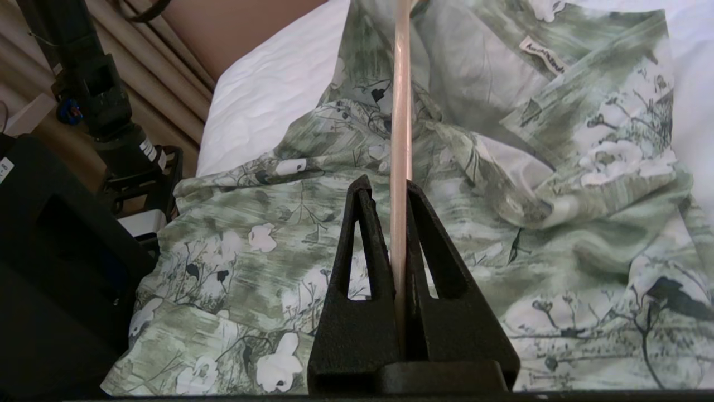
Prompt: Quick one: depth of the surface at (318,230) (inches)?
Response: Around 15.4 inches.

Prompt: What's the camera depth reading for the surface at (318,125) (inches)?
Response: Around 18.3 inches.

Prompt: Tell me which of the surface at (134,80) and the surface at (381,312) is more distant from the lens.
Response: The surface at (134,80).

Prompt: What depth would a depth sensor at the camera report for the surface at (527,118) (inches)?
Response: Around 11.3 inches.

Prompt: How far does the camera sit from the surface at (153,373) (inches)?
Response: Around 13.6 inches.

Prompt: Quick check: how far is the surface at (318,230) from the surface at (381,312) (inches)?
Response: Around 12.3 inches.

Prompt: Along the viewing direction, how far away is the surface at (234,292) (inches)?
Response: Around 15.2 inches.

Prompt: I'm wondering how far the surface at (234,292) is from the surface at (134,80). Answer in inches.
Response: Around 54.8 inches.

